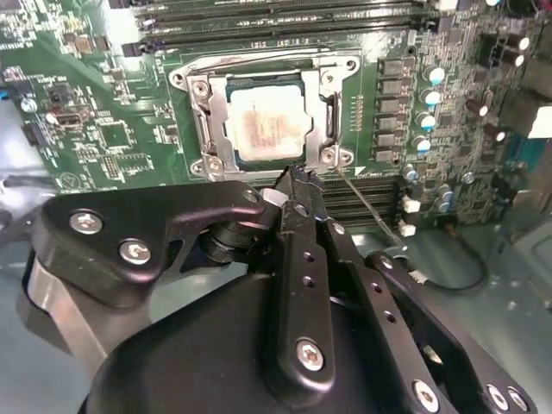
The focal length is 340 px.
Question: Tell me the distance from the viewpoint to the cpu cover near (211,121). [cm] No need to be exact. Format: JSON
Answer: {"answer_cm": 19}

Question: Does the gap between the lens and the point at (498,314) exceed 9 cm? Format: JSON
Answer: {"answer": true}

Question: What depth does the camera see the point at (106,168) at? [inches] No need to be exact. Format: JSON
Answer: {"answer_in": 9}

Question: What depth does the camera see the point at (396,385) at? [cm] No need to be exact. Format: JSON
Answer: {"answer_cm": 6}

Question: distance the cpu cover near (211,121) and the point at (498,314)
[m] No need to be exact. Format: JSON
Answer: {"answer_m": 0.19}

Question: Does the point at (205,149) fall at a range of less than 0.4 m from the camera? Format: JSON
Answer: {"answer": true}

